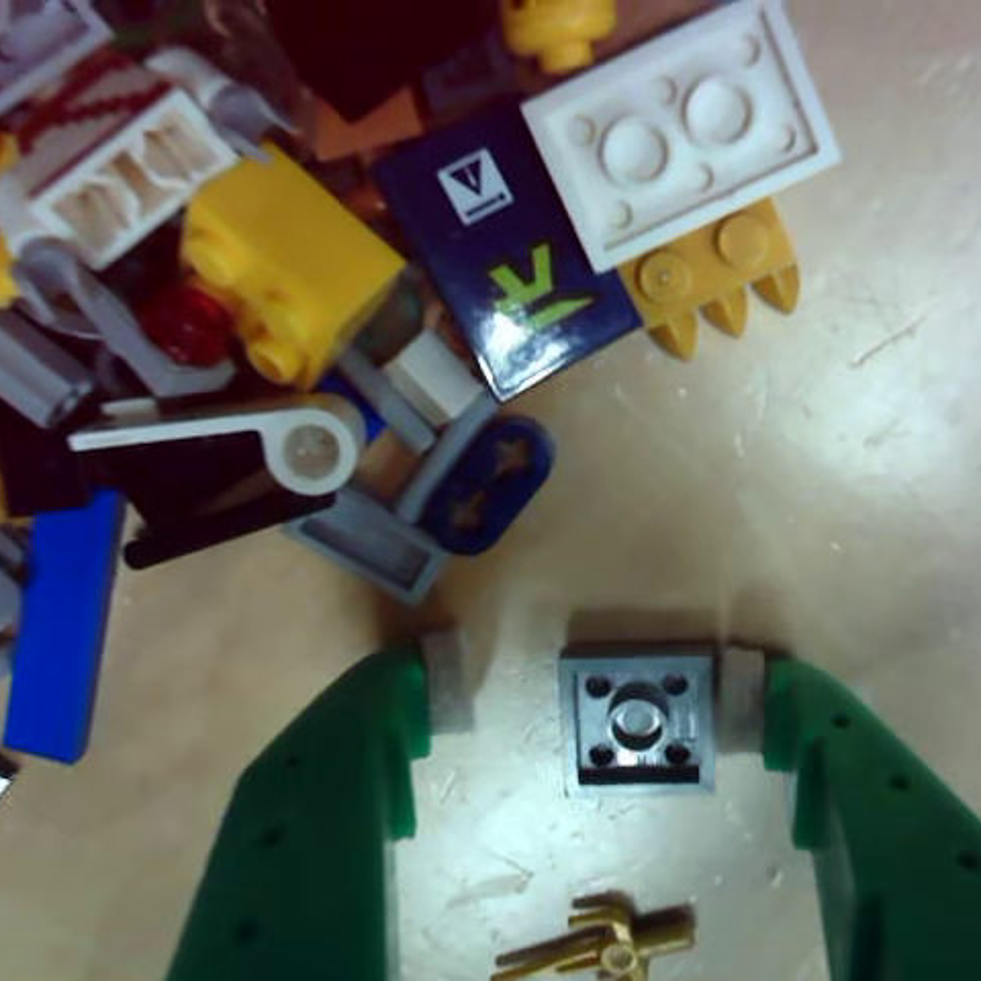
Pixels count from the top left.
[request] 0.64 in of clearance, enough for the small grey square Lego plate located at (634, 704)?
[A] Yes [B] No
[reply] [B] No
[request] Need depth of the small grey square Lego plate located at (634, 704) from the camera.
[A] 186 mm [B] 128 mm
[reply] [B] 128 mm
